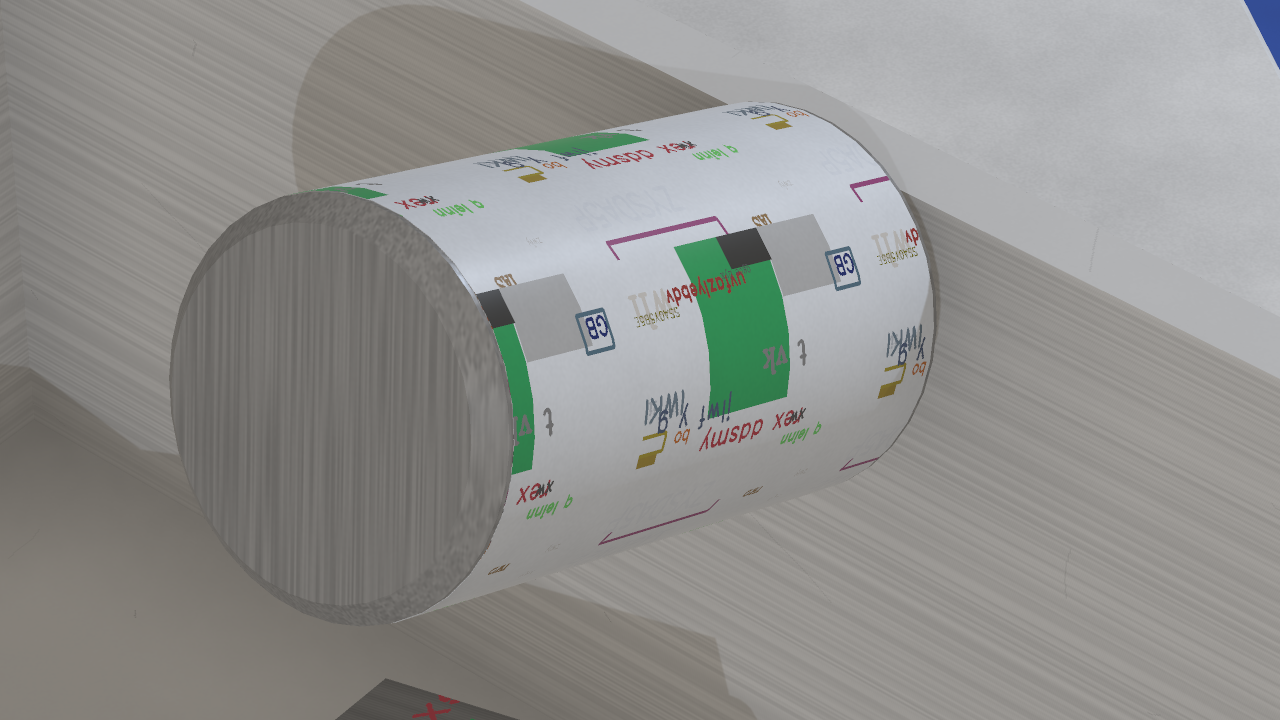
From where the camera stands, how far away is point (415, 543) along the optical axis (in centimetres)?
79.2

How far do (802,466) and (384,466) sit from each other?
0.302ft

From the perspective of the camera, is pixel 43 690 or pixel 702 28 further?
pixel 702 28

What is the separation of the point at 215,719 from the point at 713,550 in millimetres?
116

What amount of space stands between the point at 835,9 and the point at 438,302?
1.408 feet

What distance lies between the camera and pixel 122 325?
1048 mm

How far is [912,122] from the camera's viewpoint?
1.170m

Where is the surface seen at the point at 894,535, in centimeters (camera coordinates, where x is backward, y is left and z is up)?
(-92.7, -4.4, -3.0)

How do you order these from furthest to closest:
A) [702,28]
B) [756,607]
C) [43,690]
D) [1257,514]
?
1. [702,28]
2. [43,690]
3. [756,607]
4. [1257,514]

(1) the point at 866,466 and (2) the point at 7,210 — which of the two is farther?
(2) the point at 7,210

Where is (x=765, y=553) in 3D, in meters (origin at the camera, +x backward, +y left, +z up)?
(-0.953, -0.022, -0.034)

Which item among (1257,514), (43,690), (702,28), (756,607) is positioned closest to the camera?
(1257,514)

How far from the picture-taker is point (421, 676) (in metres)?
1.031

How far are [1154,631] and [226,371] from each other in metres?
0.177

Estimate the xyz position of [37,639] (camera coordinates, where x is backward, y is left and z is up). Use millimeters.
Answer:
(-1038, 117, -54)

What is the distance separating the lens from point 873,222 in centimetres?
86.4

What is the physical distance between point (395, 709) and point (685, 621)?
7.3 cm

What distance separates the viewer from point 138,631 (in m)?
1.040

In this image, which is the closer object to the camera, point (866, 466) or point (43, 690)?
point (866, 466)

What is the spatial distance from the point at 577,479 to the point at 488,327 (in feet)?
0.103

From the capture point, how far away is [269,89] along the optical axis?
3.206 feet

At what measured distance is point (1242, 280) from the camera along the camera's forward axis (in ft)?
3.707

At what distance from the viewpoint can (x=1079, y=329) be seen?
34.22 inches
